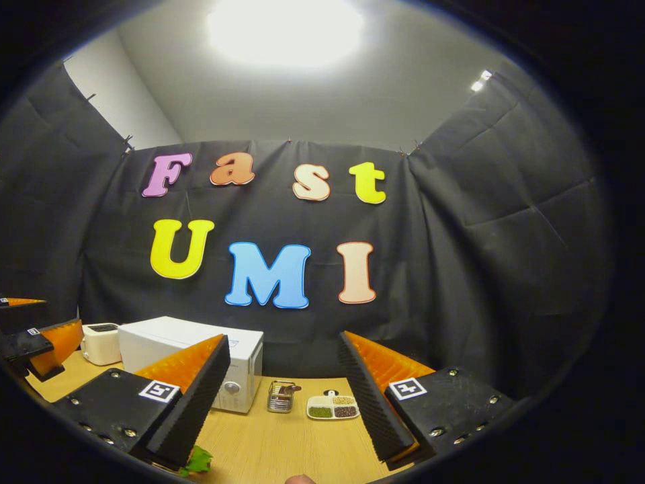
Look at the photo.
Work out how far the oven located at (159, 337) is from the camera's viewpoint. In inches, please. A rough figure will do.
16 in
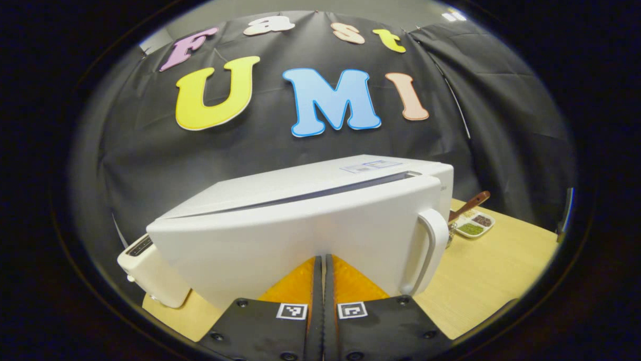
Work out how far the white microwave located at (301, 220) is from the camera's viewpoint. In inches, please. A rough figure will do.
5 in
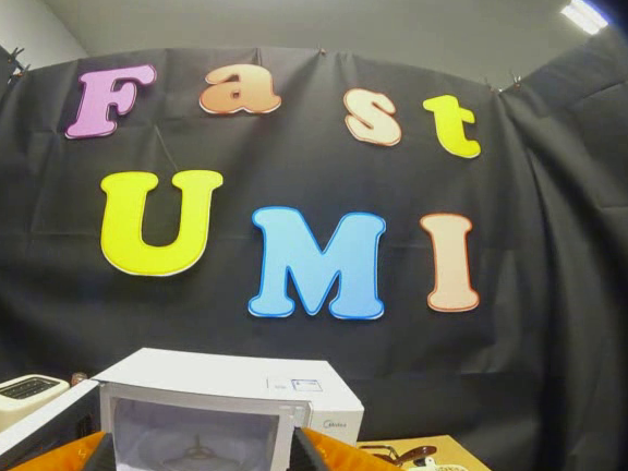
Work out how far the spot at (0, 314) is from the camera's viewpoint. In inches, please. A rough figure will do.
25 in
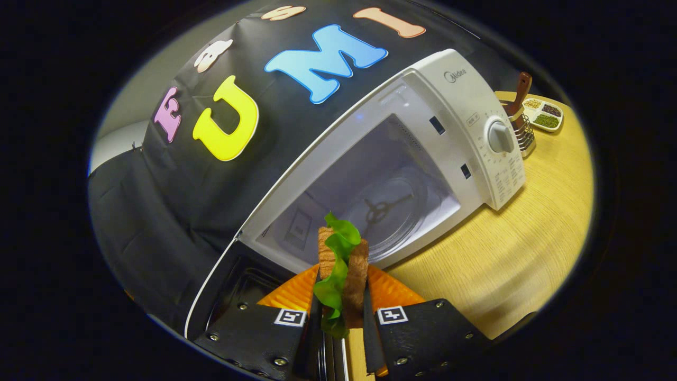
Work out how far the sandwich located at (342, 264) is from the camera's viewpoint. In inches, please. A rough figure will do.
4 in
